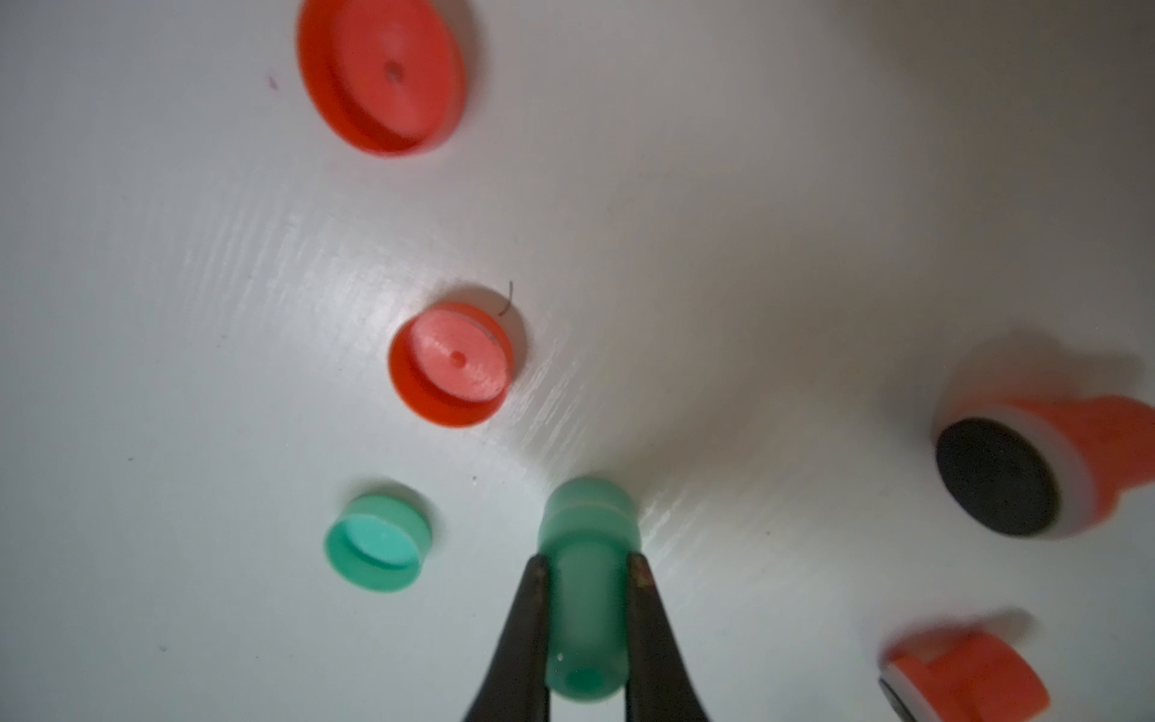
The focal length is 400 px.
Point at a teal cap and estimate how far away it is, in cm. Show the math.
Location: (379, 539)
Edges: (335, 522), (422, 562)
Span in the image = sqrt((422 - 335)^2 + (562 - 522)^2) = 96 px
Real span ≈ 2.5 cm
Distance from the camera = focal length * real span / span in the image = 400 * 2.5 / 96 = 10.4 cm
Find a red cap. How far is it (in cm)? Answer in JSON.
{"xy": [980, 683], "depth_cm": 11.2}
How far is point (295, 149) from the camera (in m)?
0.08
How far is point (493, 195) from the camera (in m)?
0.08
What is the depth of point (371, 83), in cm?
7.4
